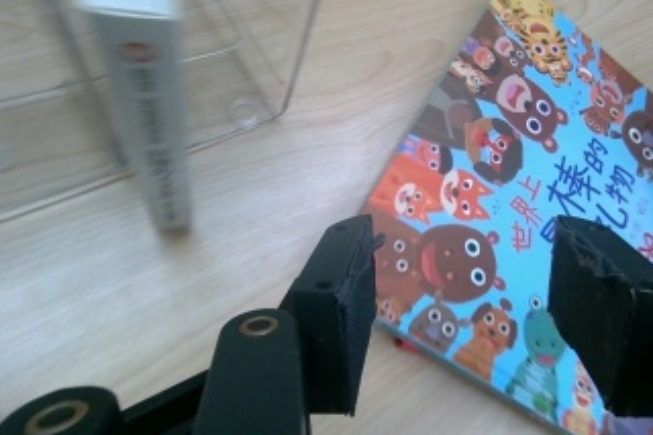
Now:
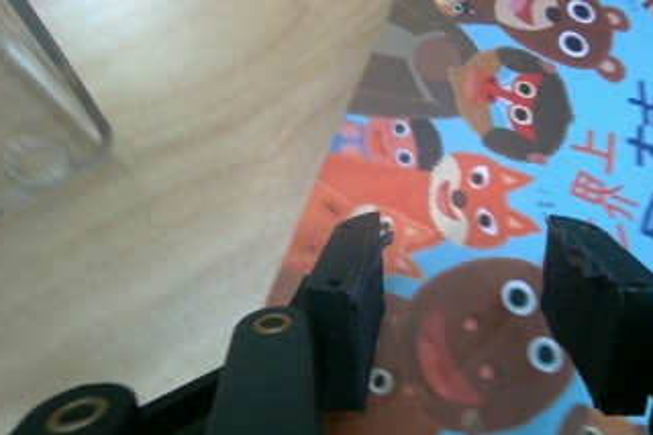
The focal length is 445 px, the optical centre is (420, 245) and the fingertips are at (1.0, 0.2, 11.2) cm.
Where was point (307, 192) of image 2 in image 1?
[378, 168]
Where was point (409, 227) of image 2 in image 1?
[428, 200]
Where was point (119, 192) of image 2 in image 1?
[280, 141]
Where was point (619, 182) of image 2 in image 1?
[536, 206]
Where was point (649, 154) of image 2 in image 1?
[556, 196]
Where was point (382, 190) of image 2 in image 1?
[419, 178]
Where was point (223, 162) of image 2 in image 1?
[334, 139]
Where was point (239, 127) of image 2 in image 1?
[345, 122]
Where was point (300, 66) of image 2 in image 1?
[383, 96]
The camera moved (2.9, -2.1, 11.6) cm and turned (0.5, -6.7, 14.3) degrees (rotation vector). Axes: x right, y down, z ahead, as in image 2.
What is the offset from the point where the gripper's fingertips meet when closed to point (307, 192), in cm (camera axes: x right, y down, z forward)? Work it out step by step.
Same point in image 1: (378, 168)
Lens distortion: small
Corrected for the turn = (378, 168) rotated by (-0.5, 6.7, -14.3) degrees = (413, 179)
Shift in x = 413 - 307 = 106 px
Pixels from centre = 413 - 420 = -7 px
Depth = (focal length * move right - pixels from centre * move ahead) / shift = (445 * 2.9 - (-7) * 11.6) / 106 = (1290.5 - (-81.2)) / 106 = 1371.7 / 106 = 12.9 cm
Right of the camera = (x - centre x) * depth / focal length = (307 - 420) * 12.9 / 445 = -3.3 cm
Down from the camera = (y - centre y) * depth / focal length = (192 - 245) * 12.9 / 445 = -1.5 cm
From the fingertips = (right, down, depth) - fingertips = (-3.3, -1.5, 12.9) - (1.0, 0.2, 11.2) = (-4.3, -1.7, 1.7) cm
If I closed now, would that point be between the fingertips? no
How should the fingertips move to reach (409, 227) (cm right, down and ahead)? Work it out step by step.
Same point in image 1: (428, 200)
Lens distortion: small
Corrected for the turn = (428, 200) rotated by (-0.5, 6.7, -14.3) degrees = (469, 196)
Shift in x = 469 - 409 = 60 px
Pixels from centre = 469 - 420 = 49 px
Depth = (focal length * move right - pixels from centre * move ahead) / shift = (445 * 2.9 - 49 * 11.6) / 60 = (1290.5 - 568.4) / 60 = 722.1 / 60 = 12.0 cm
Right of the camera = (x - centre x) * depth / focal length = (409 - 420) * 12.0 / 445 = -0.3 cm
Down from the camera = (y - centre y) * depth / focal length = (227 - 245) * 12.0 / 445 = -0.5 cm
From the fingertips = (right, down, depth) - fingertips = (-0.3, -0.5, 12.0) - (1.0, 0.2, 11.2) = (-1.3, -0.7, 0.8) cm
If I closed now, would that point be between the fingertips? maybe
